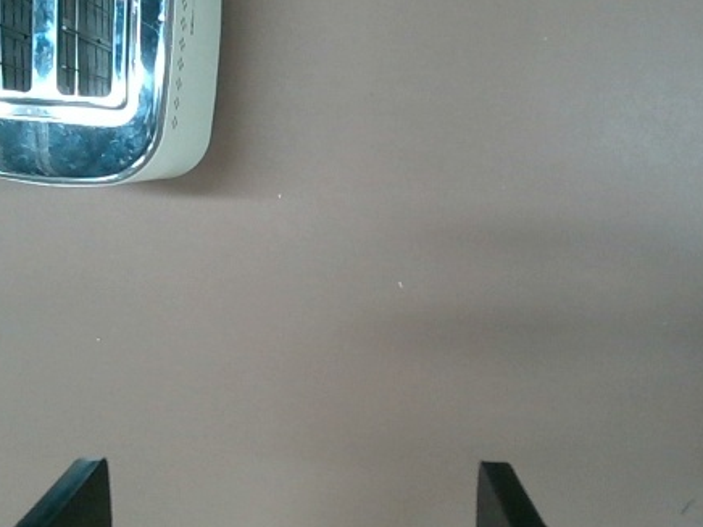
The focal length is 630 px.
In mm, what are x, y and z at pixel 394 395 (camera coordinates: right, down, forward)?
(41, 129, 611)

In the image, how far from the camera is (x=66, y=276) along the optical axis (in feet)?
1.930

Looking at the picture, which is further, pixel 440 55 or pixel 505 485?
pixel 440 55

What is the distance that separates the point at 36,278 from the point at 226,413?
22.5 cm

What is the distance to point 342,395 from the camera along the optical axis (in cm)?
61.0

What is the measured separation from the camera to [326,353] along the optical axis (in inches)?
23.76

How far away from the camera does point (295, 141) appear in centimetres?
57.0

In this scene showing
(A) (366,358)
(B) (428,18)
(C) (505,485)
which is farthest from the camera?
(A) (366,358)

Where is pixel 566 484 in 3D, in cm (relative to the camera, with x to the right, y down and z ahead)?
(21.4, 22.1, 62.8)

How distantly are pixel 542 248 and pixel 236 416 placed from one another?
33.6cm

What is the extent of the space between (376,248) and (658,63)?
302mm

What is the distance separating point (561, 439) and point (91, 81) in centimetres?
52.7

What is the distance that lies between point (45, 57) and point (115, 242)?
0.224m

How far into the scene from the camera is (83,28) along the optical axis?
41.9 centimetres

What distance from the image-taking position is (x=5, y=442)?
24.18 inches

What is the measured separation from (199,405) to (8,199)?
26.7 cm

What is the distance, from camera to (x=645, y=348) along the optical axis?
0.607 m

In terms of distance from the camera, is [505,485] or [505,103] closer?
[505,485]

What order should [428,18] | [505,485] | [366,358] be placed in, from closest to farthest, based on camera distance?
[505,485] → [428,18] → [366,358]

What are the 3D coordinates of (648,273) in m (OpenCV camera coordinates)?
(0.280, 0.009, 0.595)

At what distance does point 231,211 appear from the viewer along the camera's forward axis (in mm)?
580

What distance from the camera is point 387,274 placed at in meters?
0.592
